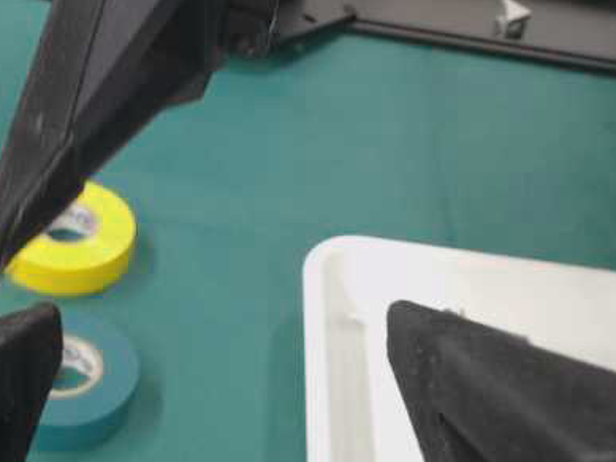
1. Not the pixel distance, the real one: how far is pixel column 290, row 51 from pixel column 241, row 429?
34.3 cm
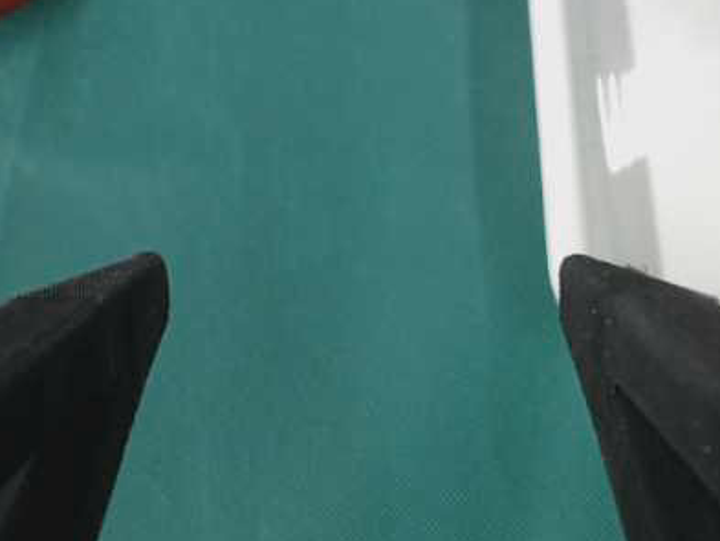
2. Not the pixel distance, the real one: how far is pixel column 665, row 303 from pixel column 255, row 404?
20.4 cm
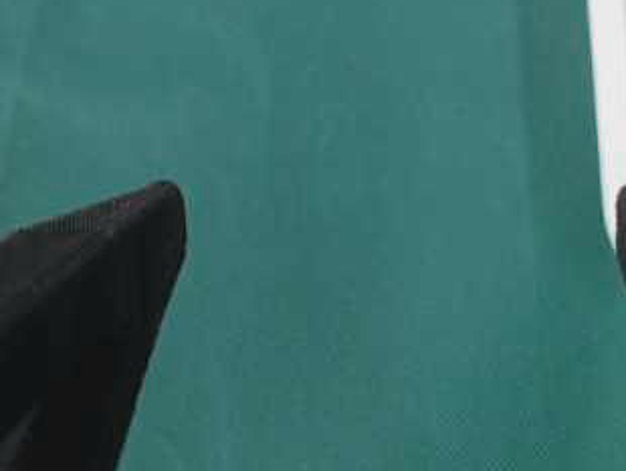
3. Not the pixel distance, the real one: how far is pixel column 91, row 91 from pixel column 576, row 191?
13.2 cm
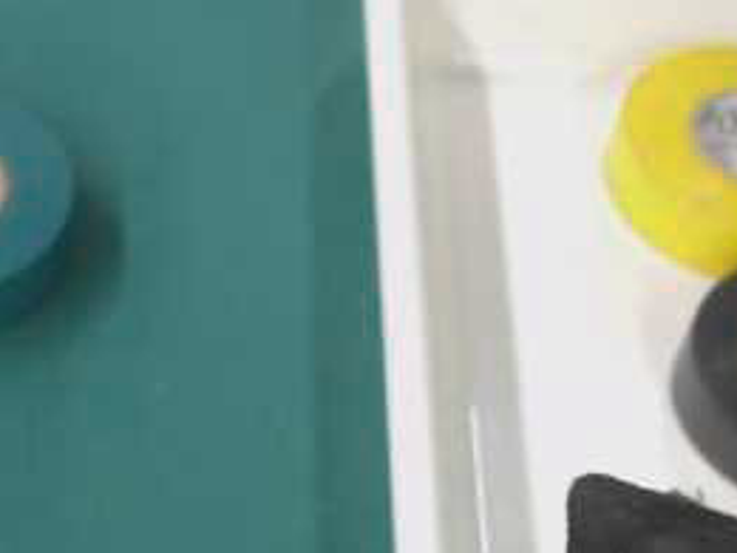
4. Not the pixel distance, the real one: how far is pixel column 21, row 324 from pixel column 7, row 370?
1.5 cm
